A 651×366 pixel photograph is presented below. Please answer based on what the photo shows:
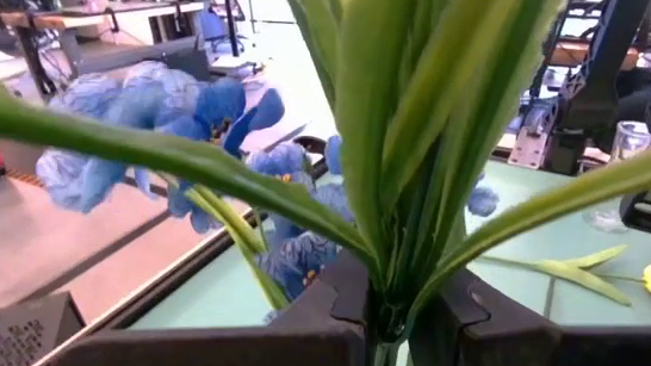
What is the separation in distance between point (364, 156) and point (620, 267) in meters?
0.514

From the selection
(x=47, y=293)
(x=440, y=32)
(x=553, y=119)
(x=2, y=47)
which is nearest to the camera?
(x=440, y=32)

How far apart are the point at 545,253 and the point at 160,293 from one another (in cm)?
46.0

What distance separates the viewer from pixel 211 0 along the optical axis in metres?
3.430

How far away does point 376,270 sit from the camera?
0.075 m

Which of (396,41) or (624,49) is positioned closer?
(396,41)

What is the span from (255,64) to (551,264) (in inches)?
150.54

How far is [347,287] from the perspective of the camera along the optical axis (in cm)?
7.1

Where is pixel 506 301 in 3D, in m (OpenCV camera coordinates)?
(0.031, 0.020, 0.064)

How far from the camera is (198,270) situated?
0.474m

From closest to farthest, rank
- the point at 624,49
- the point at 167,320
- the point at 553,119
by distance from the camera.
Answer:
the point at 167,320 < the point at 624,49 < the point at 553,119

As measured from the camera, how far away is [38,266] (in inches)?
65.10

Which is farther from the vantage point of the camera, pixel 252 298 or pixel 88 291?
pixel 88 291

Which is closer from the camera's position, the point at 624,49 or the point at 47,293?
the point at 624,49

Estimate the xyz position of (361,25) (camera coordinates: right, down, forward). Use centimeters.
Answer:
(0.6, -2.7, 6.6)

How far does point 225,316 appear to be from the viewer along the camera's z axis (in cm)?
41.3

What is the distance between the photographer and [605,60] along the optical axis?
496 mm

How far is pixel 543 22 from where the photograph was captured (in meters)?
0.062

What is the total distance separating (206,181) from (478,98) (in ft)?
0.160

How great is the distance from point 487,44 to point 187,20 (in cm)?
361.3

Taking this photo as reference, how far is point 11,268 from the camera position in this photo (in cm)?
164.8

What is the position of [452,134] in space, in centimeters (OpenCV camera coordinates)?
(2.3, -0.9, 7.0)
